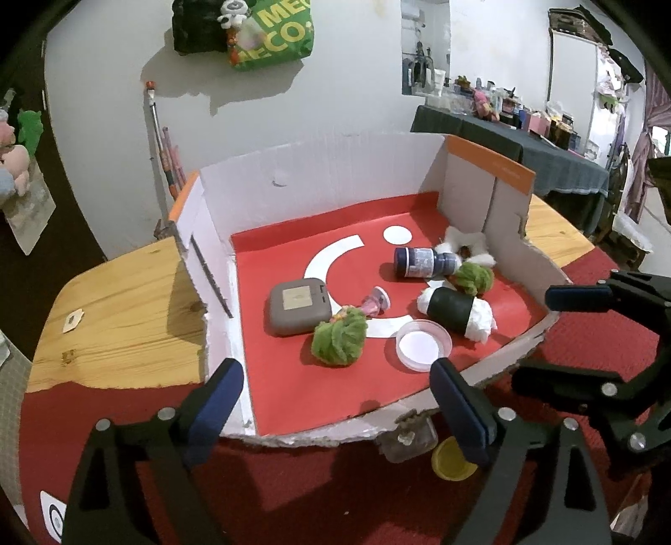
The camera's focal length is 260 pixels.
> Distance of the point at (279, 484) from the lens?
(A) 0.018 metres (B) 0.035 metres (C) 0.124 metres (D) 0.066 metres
C
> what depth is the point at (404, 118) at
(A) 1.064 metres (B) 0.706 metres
A
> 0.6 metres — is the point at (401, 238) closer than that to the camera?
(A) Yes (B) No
A
